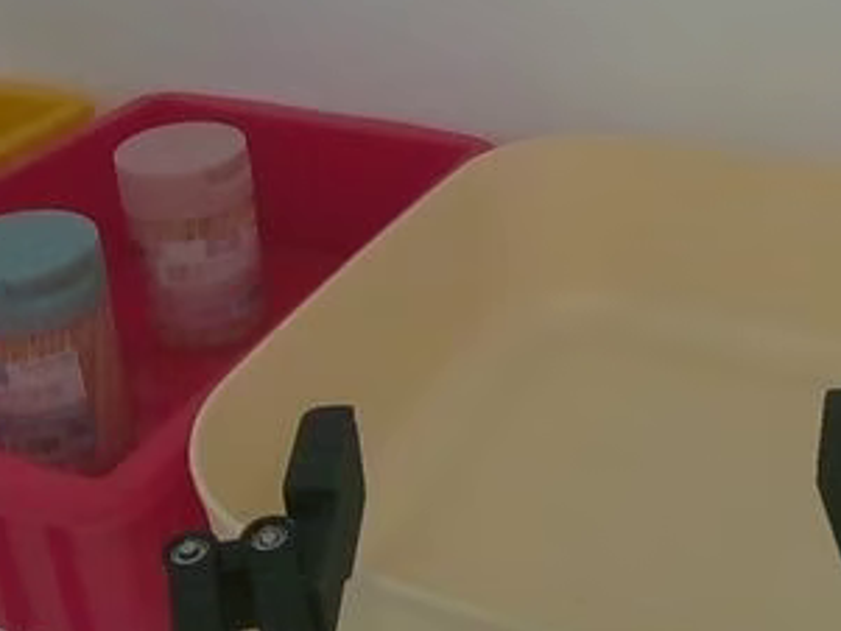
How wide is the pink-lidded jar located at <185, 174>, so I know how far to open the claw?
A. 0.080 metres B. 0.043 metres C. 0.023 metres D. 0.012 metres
B
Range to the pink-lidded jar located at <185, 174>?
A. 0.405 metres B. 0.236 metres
A
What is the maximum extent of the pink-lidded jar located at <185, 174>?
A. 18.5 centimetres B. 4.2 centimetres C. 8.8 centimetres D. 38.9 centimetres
C
